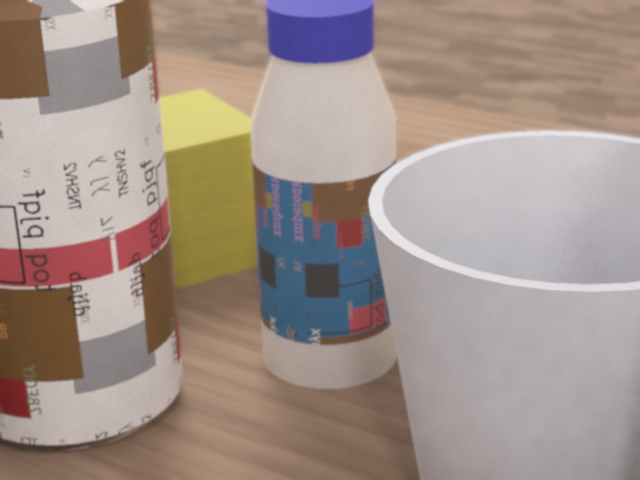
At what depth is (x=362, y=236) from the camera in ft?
1.24

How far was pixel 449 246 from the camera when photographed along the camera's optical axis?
34.1 centimetres

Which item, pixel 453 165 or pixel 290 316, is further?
pixel 290 316

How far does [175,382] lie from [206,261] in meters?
0.09

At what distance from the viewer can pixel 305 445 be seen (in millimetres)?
369

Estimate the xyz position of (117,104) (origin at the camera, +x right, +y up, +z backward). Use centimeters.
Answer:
(-5.1, 3.4, -33.2)

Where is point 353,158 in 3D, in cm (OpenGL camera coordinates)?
(0.9, 2.3, -36.6)

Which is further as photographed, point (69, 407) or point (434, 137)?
point (434, 137)

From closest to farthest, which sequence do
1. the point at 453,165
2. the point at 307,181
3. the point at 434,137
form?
the point at 453,165 < the point at 307,181 < the point at 434,137

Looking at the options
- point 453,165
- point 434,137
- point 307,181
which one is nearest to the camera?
point 453,165

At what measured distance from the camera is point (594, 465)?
289mm

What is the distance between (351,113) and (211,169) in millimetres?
97

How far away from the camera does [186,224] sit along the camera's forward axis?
17.75 inches

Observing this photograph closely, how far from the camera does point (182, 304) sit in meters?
0.45

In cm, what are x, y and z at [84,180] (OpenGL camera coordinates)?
(-5.9, 1.5, -33.3)

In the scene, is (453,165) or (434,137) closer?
(453,165)

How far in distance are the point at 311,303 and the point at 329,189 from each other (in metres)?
0.04

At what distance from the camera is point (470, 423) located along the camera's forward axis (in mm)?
293

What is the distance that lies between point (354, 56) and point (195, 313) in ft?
0.40

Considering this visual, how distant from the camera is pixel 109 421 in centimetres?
36.3

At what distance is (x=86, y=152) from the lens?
1.084 ft

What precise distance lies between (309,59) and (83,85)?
66mm

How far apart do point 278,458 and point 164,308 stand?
0.171 ft
